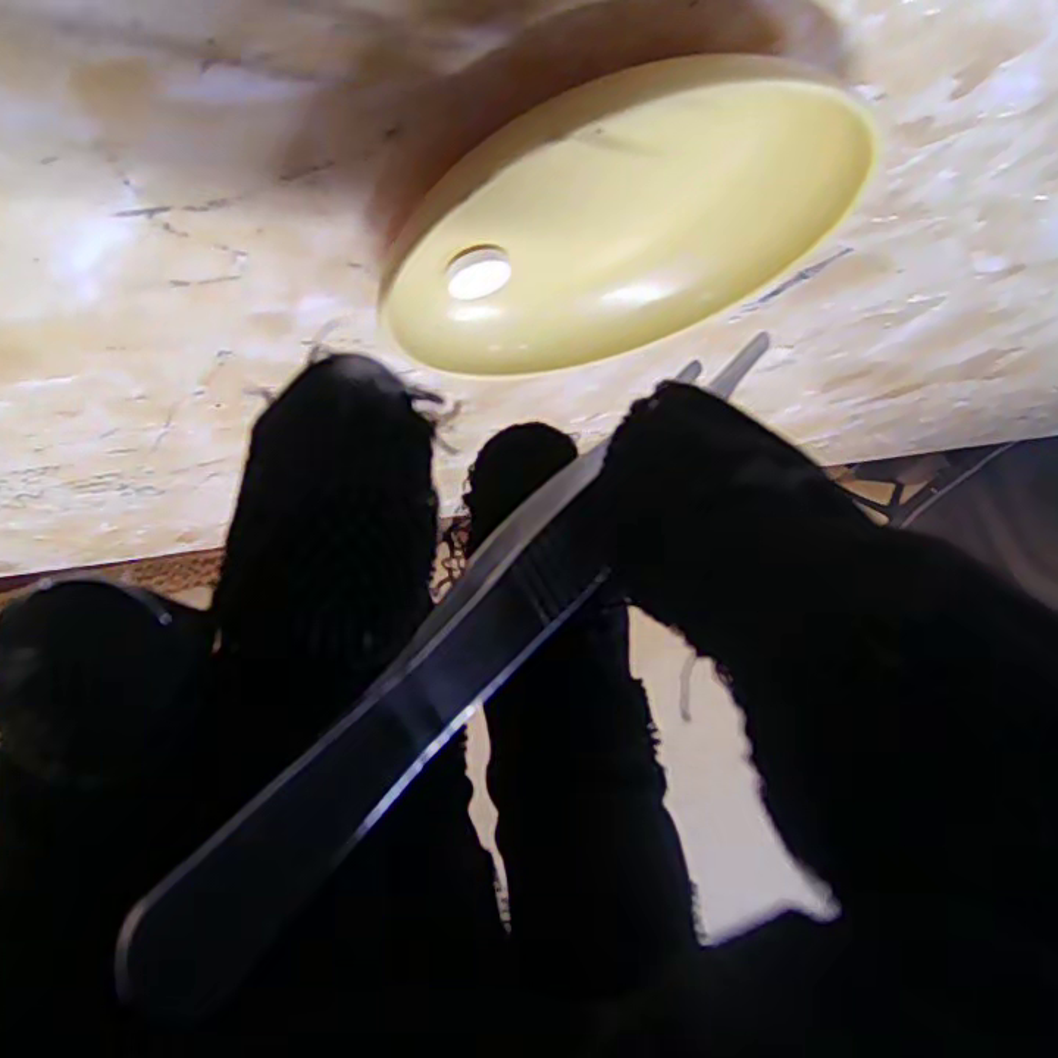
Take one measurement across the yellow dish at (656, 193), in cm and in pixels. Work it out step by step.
True size: about 9.5 cm
Edge pixels: (381, 312), (864, 110)
Size in the image = sqrt((864 - 381)^2 + (312 - 110)^2) = 524 px
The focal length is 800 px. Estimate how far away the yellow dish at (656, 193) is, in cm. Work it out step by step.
Depth = focal length * true size / size in the image = 800 * 9.5 / 524 = 14.5 cm
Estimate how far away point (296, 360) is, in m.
0.22
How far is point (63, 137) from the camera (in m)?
0.13
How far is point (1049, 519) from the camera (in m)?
0.67
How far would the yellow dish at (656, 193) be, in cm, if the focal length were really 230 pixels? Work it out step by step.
Depth = focal length * true size / size in the image = 230 * 9.5 / 524 = 4.2 cm
